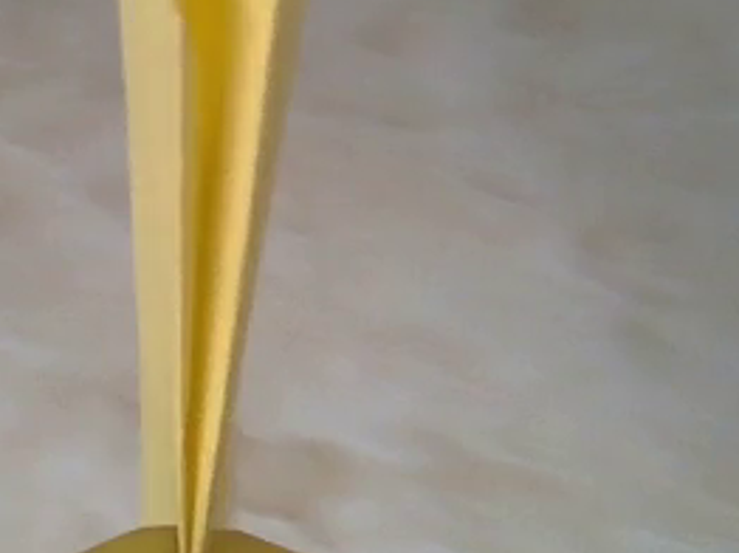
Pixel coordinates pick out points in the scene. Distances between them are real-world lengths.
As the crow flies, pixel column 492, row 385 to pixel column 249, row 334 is 0.073 m.
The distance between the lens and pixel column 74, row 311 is 0.355 m.
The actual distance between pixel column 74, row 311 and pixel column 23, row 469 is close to 0.052 m.
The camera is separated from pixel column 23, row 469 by 0.338 m.
